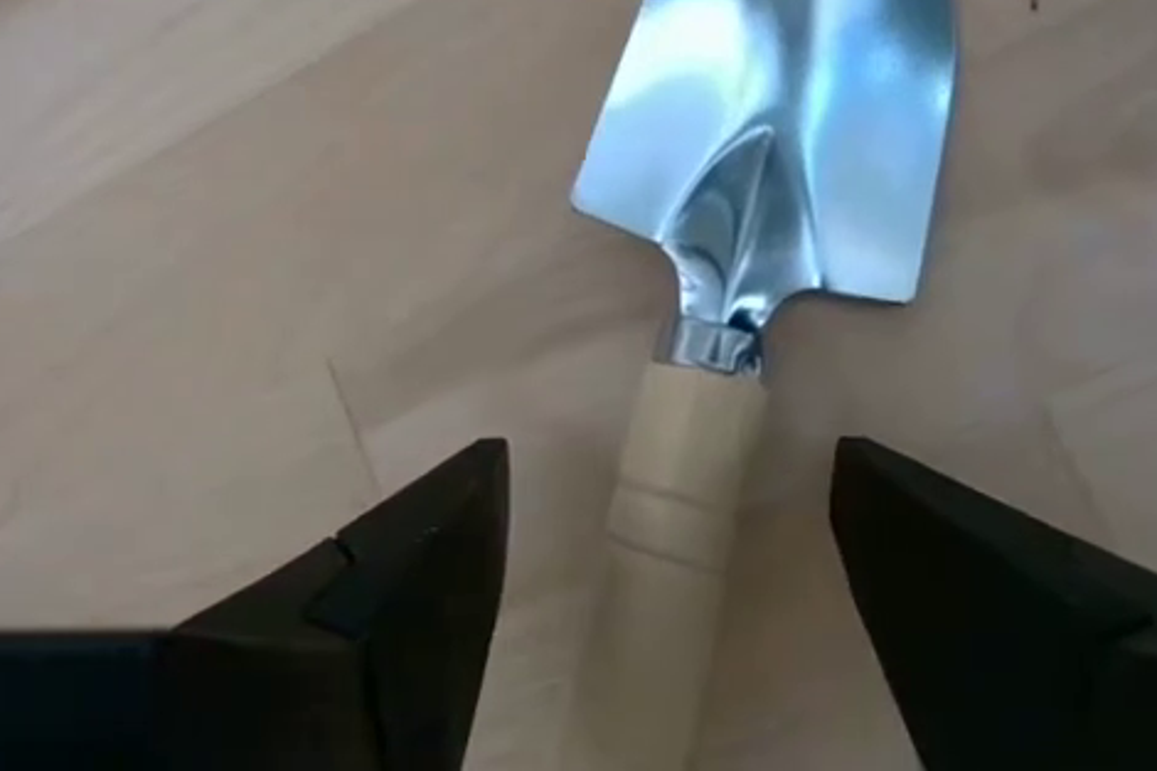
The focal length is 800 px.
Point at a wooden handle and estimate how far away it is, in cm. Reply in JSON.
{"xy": [631, 722], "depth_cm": 10.4}
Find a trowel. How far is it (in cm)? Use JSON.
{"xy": [769, 139], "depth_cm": 10.7}
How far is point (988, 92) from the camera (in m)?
0.105
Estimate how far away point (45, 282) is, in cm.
14.5
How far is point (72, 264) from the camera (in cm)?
14.4
